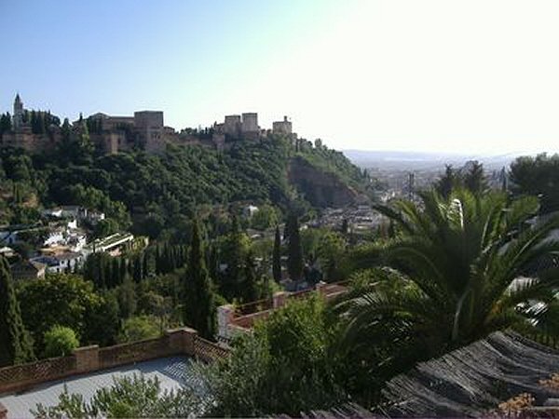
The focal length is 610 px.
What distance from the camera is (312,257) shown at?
46312 millimetres

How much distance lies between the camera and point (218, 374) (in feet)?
15.3

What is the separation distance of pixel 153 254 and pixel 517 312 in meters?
43.8

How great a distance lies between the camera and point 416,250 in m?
5.23

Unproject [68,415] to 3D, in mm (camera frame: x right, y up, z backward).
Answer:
(-1441, -1409, -4172)

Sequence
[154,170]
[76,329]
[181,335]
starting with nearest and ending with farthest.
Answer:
[181,335], [76,329], [154,170]

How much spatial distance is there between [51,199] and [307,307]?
6801cm

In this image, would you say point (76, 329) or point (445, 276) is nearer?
point (445, 276)

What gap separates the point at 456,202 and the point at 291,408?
2.41m

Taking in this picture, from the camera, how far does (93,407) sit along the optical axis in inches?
173

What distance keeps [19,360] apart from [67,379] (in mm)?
5576

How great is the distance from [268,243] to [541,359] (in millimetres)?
46827

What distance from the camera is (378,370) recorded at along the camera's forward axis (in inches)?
206

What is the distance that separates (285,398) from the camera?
4.32 m

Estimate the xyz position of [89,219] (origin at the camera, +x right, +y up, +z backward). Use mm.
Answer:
(-20459, -1056, -65938)

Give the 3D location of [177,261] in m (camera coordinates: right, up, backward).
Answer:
(-7.58, -3.84, -45.38)

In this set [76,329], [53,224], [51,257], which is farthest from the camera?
[53,224]

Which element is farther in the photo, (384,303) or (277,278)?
(277,278)

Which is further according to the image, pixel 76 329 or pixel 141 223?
pixel 141 223

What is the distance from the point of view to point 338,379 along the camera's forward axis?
5.30m

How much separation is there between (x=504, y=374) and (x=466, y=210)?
75.2 inches

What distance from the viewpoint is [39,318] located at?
59.0 ft

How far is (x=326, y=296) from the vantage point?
31.9 feet
